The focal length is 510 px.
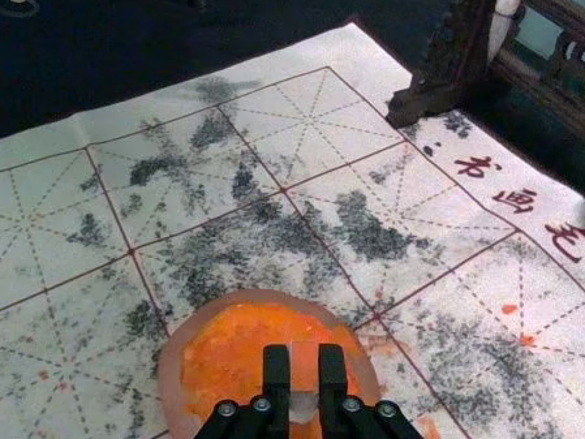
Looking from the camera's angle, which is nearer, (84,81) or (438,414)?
(438,414)

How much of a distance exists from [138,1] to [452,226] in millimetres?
351

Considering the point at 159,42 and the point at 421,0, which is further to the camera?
the point at 421,0

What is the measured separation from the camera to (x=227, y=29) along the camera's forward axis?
1.431 ft

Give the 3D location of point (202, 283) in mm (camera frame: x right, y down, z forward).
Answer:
(-49, 34, 278)

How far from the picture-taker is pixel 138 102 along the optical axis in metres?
0.374

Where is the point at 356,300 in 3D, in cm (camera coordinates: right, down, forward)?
(3.3, 4.2, 27.4)

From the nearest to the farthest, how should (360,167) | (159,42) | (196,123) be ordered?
1. (360,167)
2. (196,123)
3. (159,42)

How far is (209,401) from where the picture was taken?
22.3 centimetres

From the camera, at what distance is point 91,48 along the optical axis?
415mm

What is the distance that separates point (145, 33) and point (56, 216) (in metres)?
0.203

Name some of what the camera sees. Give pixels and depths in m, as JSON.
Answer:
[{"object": "orange-ended block", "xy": [305, 361], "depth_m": 0.155}]

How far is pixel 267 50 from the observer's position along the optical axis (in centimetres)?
41.7

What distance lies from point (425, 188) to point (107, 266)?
0.643 feet

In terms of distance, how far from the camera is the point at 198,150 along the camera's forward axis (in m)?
0.344

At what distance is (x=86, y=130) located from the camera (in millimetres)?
353

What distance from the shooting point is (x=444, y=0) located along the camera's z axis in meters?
0.469

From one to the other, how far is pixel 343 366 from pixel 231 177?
0.198 m
